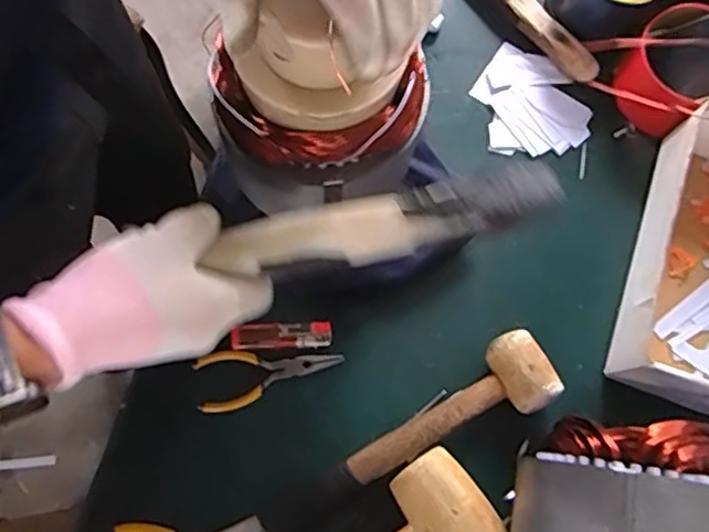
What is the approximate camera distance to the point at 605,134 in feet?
2.099

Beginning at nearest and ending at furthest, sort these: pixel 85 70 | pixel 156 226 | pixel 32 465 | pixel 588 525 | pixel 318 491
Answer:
pixel 156 226
pixel 588 525
pixel 85 70
pixel 318 491
pixel 32 465

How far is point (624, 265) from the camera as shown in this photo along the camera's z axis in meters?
0.593

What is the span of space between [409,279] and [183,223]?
0.238m

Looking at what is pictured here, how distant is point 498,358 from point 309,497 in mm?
189

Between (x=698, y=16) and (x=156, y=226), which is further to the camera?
(x=698, y=16)

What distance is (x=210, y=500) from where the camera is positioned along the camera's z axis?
0.544 metres

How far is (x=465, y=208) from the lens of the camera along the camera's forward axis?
0.410 metres

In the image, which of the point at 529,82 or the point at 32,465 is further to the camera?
the point at 32,465

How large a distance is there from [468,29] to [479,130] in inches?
4.38

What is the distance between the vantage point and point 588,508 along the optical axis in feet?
1.366

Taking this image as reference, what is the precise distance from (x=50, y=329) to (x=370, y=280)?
0.291 m

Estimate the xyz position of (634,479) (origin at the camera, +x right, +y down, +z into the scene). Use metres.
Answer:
(0.173, 0.132, 0.410)

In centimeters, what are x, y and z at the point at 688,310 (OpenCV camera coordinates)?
(30.0, 4.0, 59.6)

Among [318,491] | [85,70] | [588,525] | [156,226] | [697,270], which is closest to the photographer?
[156,226]

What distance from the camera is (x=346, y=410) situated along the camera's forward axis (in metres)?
0.563

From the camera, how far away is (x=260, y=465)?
0.550 metres

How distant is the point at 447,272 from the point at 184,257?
0.267m

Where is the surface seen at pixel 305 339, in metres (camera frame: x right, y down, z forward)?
(-0.042, 0.063, 0.569)

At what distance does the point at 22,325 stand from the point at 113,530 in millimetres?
269

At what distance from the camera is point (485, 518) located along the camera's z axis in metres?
0.489

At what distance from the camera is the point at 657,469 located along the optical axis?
0.420m

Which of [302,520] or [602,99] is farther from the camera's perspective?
[602,99]
